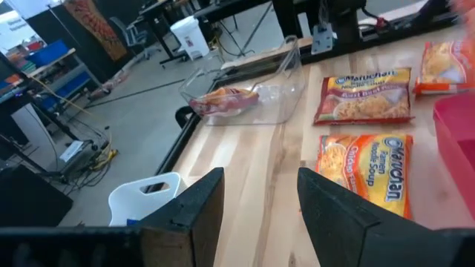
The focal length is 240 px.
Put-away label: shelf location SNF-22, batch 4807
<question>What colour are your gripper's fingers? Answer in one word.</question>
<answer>Black</answer>
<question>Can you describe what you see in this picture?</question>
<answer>My black gripper fingers are over a light wooden table with several Maruchan noodle packets and a clear bin holding another packet, with a cluttered grey floor beyond.</answer>
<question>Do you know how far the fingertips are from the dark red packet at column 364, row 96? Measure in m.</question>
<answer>0.350 m</answer>
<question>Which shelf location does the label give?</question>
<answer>SNF-22</answer>
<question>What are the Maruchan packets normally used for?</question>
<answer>They hold instant noodles that are cooked for a quick meal.</answer>
